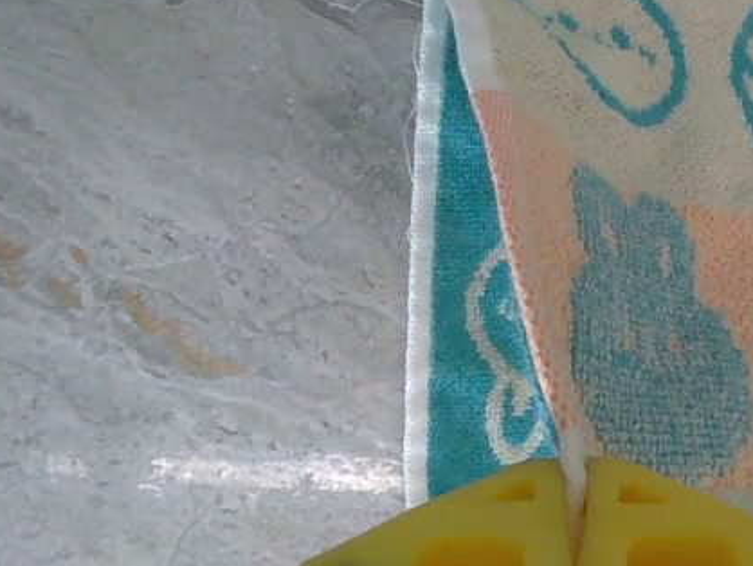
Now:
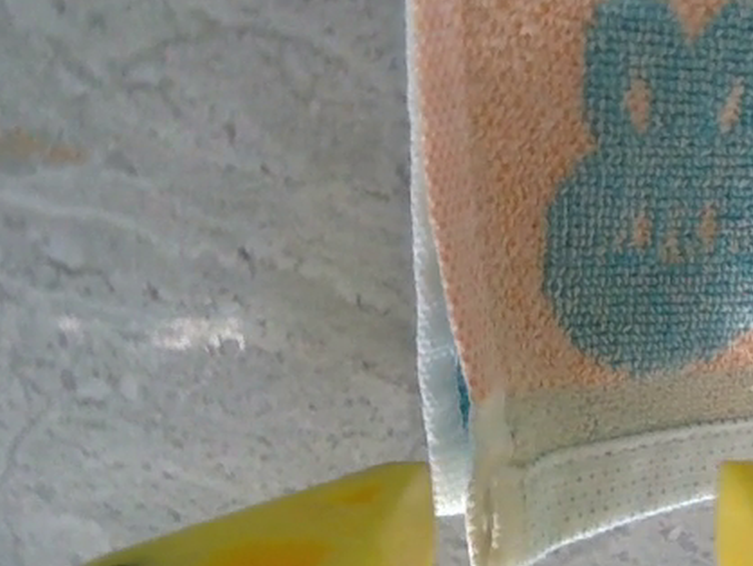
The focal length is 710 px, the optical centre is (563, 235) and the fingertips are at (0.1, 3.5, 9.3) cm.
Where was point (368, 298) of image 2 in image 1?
[392, 449]
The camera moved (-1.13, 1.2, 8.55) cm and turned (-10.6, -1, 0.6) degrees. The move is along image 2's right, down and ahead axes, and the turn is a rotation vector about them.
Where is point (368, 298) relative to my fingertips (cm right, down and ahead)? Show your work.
Same point in image 1: (392, 449)
Lens distortion: small
Without the rotation = (392, 449) rotated by (10.6, 1, -0.6) degrees = (413, 313)
Parallax in x = 413 - 368 = 45 px
Pixels from centre = 413 - 563 = -150 px
Depth = (focal length · move right - pixels from centre · move ahead) / parallax = (710 · (-1.13) - (-150) · 8.55) / 45 = (-802.3 - (-1282.5)) / 45 = 480.2 / 45 = 10.7 cm
Right of the camera = (x - centre x) · depth / focal length = (368 - 563) · 10.7 / 710 = -2.9 cm
Down from the camera = (y - centre y) · depth / focal length = (298 - 235) · 10.7 / 710 = 0.9 cm
From the fingertips = (right, down, depth) - fingertips = (-2.9, 0.9, 10.7) - (0.1, 3.5, 9.3) = (-3.0, -2.6, 1.4) cm
Would closing now pinch that exact spot? no
